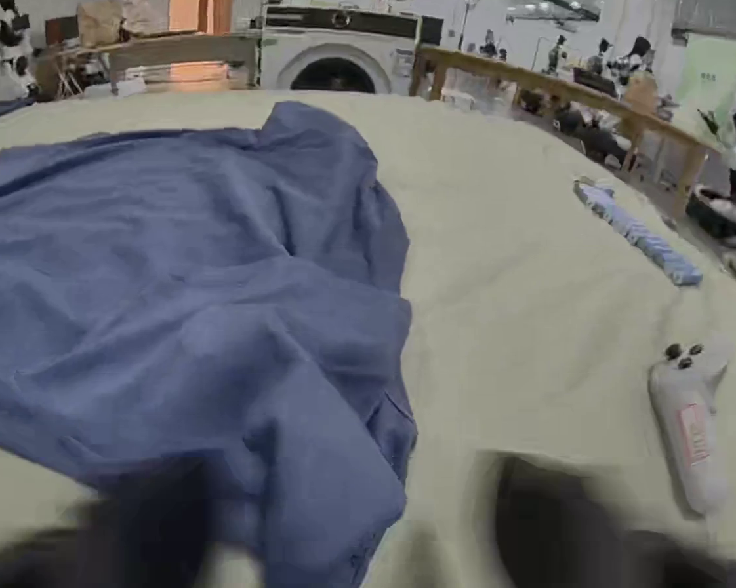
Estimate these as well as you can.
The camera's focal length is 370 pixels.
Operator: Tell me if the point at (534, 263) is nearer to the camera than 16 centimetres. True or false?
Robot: False.
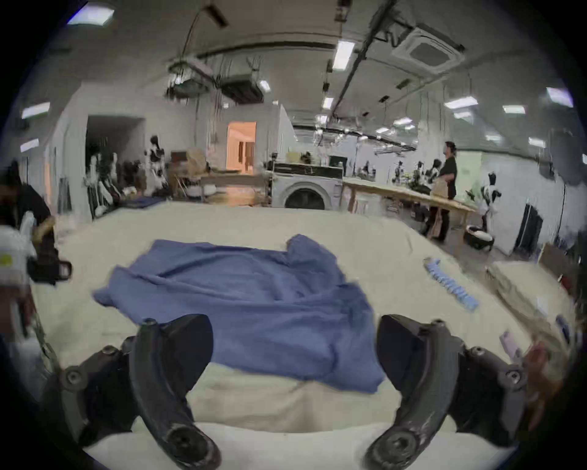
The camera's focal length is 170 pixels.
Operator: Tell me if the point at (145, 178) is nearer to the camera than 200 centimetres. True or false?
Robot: False.
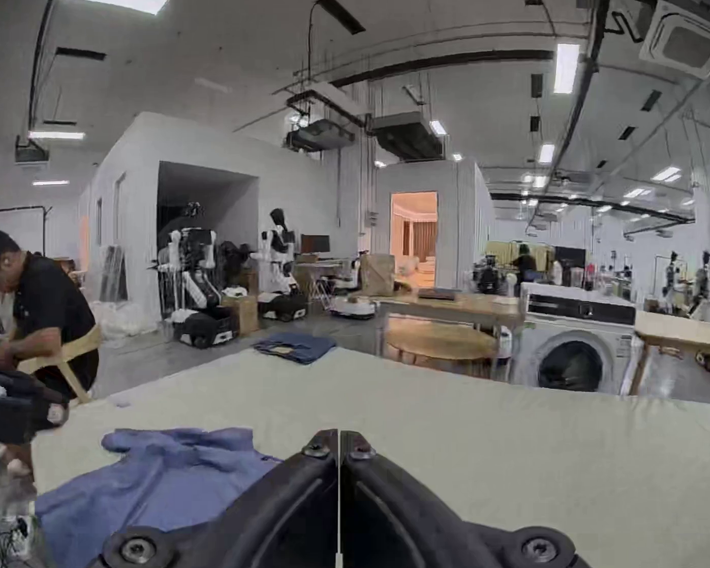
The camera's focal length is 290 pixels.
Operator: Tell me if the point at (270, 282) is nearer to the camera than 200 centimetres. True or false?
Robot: False.
